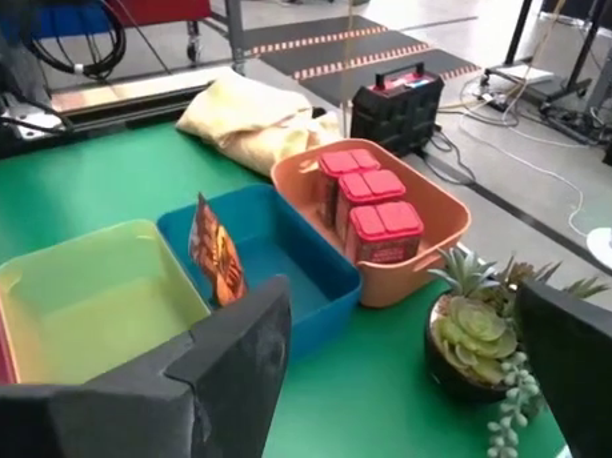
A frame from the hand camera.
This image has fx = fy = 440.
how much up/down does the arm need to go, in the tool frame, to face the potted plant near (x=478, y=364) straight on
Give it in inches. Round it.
down by 6 in

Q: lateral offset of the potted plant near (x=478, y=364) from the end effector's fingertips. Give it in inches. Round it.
right by 3 in

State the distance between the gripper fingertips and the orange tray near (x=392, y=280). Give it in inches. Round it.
about 12 in

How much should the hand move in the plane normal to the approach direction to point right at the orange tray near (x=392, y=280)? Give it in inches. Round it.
right by 1 in, down by 5 in

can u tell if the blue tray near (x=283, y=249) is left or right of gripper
left

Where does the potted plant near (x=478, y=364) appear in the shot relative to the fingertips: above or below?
below

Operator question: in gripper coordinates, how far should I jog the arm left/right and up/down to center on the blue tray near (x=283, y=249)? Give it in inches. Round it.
left by 4 in, down by 6 in

